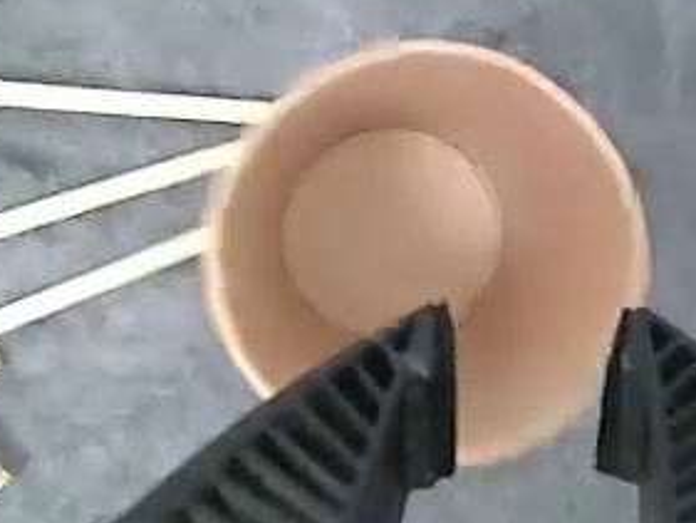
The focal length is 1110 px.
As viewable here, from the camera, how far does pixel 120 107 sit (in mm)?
274

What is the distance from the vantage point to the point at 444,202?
0.897 ft

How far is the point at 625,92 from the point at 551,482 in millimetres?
99

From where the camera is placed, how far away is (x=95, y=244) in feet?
0.914

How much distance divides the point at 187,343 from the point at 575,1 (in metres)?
0.127

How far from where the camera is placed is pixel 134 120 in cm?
27.8

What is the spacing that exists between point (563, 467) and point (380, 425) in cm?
17.6

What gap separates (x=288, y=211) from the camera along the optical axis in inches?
10.73

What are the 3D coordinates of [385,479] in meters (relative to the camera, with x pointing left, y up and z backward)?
(-0.004, -0.021, -0.112)

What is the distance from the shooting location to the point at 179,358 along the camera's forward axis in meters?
0.278

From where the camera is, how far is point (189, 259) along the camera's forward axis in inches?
10.95

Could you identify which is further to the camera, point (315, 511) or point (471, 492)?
point (471, 492)

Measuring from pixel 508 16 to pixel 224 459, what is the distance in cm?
19.4

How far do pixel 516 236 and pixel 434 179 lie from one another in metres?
0.026

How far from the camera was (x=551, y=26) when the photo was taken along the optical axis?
275mm

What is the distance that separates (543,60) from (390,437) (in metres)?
0.182

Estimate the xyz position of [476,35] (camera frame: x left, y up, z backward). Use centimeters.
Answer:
(-3.2, 5.7, -27.7)

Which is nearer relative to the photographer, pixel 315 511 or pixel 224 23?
pixel 315 511

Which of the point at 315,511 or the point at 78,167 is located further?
the point at 78,167

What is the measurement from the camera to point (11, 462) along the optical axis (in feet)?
0.918

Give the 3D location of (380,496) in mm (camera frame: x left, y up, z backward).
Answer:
(-3, -22, -110)
